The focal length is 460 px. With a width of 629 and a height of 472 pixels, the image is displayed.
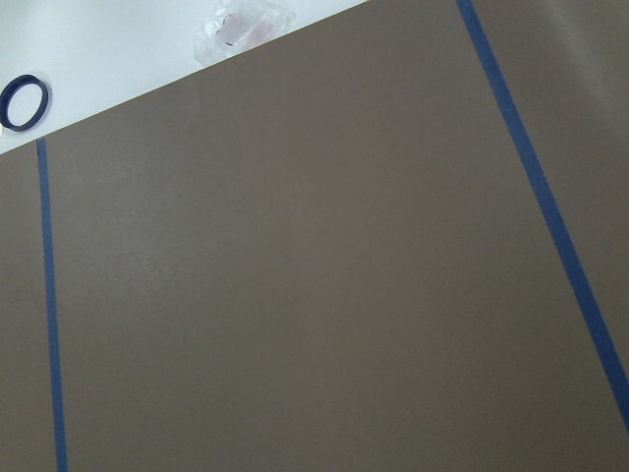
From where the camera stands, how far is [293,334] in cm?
33.5

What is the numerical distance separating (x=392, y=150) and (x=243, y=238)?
135 mm

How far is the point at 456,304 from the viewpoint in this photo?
1.009ft

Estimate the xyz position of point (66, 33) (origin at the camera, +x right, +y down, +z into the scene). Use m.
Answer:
(-0.331, -0.272, 0.605)

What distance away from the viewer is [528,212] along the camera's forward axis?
1.007 ft

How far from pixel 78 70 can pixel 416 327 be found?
1.759 ft

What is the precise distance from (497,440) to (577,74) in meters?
0.252

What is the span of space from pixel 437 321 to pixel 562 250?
92 mm

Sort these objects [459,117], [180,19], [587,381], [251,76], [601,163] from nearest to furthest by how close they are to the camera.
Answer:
[587,381], [601,163], [459,117], [251,76], [180,19]

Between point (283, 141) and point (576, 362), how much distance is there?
260 mm

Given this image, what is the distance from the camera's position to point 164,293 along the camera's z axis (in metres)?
0.374

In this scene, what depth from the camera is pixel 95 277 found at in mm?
396

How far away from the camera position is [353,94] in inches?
14.29

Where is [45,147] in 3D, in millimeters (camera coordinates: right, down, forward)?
(-263, -88, 446)

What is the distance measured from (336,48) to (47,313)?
33.9 centimetres

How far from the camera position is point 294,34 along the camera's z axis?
0.391 m

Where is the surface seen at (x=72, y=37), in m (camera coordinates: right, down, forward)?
(-0.320, -0.264, 0.600)

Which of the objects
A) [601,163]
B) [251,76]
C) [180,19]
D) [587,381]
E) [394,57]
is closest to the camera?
[587,381]

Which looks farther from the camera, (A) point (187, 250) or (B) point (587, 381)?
(A) point (187, 250)

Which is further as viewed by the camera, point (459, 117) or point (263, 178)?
point (263, 178)

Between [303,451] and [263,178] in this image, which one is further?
[263,178]

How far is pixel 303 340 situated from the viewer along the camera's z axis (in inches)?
13.08

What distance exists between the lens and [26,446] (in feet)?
1.249
